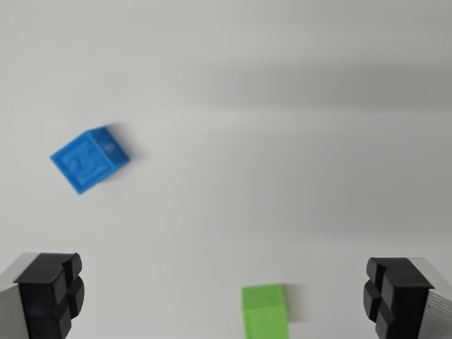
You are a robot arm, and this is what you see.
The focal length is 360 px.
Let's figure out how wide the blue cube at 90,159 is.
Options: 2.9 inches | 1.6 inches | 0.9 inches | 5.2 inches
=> 2.9 inches
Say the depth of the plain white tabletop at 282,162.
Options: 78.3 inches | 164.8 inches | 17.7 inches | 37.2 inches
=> 17.7 inches
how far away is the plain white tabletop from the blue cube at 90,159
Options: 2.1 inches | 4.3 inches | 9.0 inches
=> 9.0 inches
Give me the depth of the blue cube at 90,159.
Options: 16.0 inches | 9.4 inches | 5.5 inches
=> 16.0 inches
